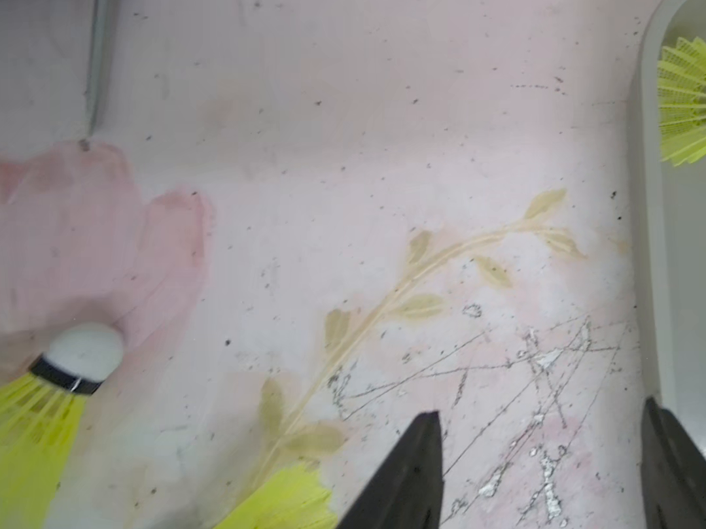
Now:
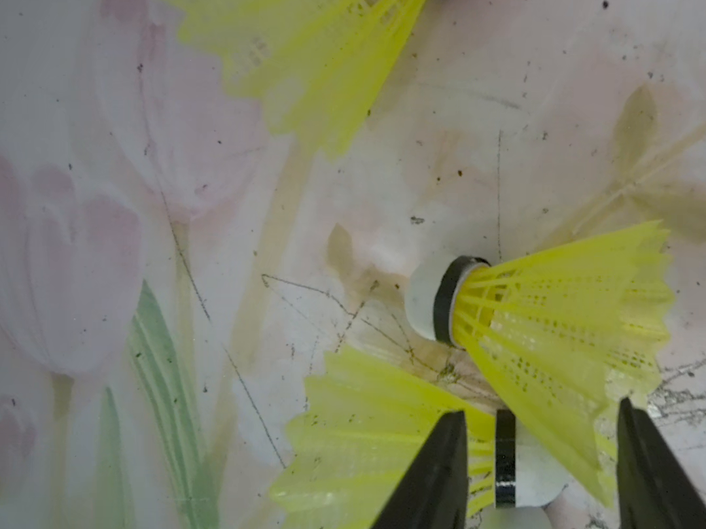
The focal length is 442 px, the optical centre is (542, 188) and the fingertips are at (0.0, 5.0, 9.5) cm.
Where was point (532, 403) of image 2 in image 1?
out of view
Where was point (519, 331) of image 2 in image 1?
out of view
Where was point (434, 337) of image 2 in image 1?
out of view
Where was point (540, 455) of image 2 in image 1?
out of view
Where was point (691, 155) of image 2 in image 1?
[311, 404]
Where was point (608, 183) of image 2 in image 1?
[266, 444]
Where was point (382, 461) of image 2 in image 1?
out of view
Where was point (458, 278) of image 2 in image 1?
out of view
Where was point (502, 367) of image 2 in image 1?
out of view
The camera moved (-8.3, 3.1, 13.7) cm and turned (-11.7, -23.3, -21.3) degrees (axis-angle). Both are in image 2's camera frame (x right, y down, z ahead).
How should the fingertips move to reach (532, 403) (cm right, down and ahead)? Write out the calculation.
Match in image 1: out of view, so can't triangulate
Depth ≈ 11.9 cm
Right of the camera ≈ -0.3 cm
Down from the camera ≈ 5.4 cm
From the fingertips = (right, down, depth) - fingertips = (-0.3, 5.4, 11.9) - (0.0, 5.0, 9.5) = (-0.3, 0.4, 2.4) cm
Is that point where the fingertips would close? no
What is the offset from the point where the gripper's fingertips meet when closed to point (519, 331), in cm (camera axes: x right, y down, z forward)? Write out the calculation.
Match in image 1: out of view, so can't triangulate
Depth ≈ 12.4 cm
Right of the camera ≈ -0.6 cm
Down from the camera ≈ 3.8 cm
From the fingertips = (right, down, depth) - fingertips = (-0.6, 3.8, 12.4) - (0.0, 5.0, 9.5) = (-0.6, -1.2, 2.9) cm
Is that point where the fingertips would close? no
